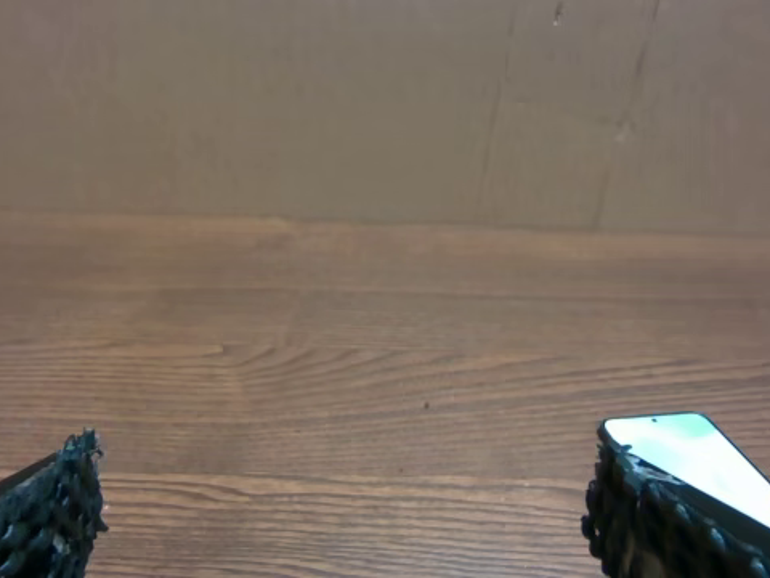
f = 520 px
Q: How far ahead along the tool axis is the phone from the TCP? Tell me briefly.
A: About 178 mm.
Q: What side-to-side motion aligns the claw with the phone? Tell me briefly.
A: For the phone: 201 mm to the right.
